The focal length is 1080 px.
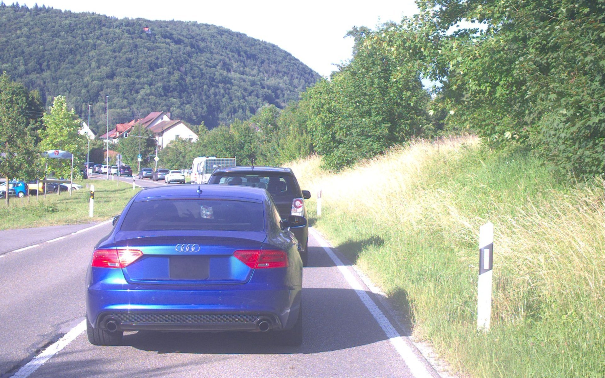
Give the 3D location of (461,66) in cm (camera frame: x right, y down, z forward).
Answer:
(345, -254, 2318)

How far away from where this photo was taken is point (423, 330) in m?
10.5

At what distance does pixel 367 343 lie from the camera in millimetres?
9772

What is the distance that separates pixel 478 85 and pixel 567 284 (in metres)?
19.0

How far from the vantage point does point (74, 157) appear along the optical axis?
79.4 meters

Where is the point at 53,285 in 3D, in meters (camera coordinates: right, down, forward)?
(-3.24, 1.31, 14.16)

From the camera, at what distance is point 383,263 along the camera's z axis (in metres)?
16.2

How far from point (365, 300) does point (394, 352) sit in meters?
3.67

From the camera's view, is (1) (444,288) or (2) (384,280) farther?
(2) (384,280)

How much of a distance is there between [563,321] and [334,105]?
54287mm

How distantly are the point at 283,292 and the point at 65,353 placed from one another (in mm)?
1999

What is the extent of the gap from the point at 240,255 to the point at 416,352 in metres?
1.91

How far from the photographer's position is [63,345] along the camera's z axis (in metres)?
9.24

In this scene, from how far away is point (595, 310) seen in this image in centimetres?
922

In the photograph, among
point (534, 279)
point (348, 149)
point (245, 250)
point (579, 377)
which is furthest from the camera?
point (348, 149)

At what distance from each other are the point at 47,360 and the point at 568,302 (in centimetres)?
458

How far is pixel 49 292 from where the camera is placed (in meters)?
13.4

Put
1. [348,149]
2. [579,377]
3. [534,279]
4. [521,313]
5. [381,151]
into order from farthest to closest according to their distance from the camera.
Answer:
[348,149], [381,151], [534,279], [521,313], [579,377]

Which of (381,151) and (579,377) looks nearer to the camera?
(579,377)

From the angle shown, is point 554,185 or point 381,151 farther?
point 381,151

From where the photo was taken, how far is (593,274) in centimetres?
1091

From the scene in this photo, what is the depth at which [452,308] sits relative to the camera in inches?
424

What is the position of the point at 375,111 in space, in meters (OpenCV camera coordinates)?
(4.02, -3.90, 57.68)
